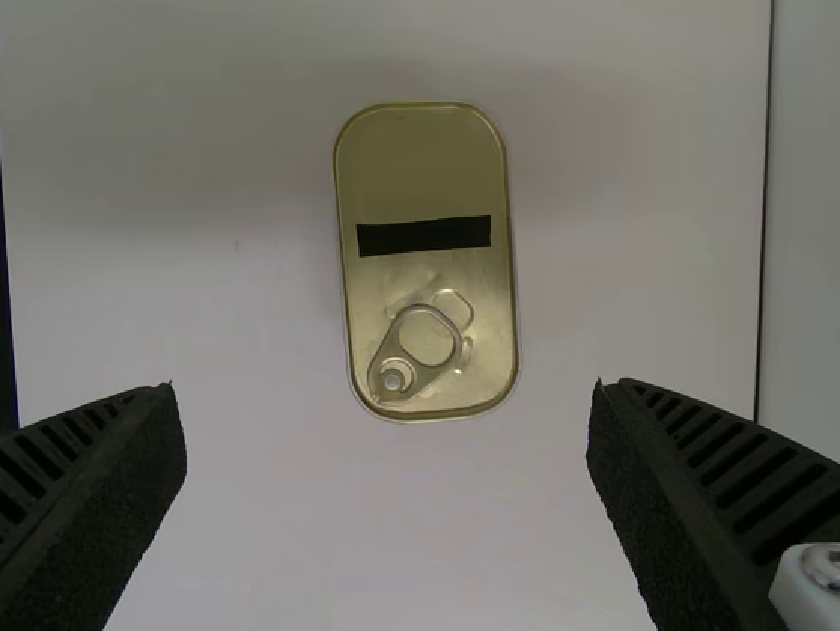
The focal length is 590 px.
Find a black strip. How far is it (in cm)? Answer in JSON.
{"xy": [468, 232], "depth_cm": 19.1}
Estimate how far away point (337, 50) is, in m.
0.225
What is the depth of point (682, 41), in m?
0.240
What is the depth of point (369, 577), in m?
0.244
